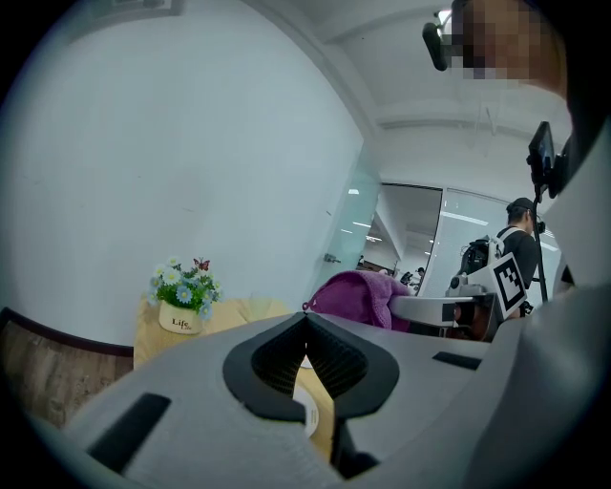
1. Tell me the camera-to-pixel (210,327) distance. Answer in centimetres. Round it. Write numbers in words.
Thirty-four centimetres.
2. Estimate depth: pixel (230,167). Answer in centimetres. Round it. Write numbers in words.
Sixty-eight centimetres.
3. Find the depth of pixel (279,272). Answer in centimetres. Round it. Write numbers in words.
One hundred nine centimetres.
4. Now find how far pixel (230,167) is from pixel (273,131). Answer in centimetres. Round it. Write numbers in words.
Thirty-seven centimetres.
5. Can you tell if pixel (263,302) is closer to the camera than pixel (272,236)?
Yes.
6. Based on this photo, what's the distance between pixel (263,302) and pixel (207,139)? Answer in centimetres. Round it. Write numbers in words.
Eighty centimetres.
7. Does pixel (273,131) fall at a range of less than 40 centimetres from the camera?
No.
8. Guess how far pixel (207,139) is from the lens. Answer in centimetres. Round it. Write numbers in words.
Fifty-five centimetres.
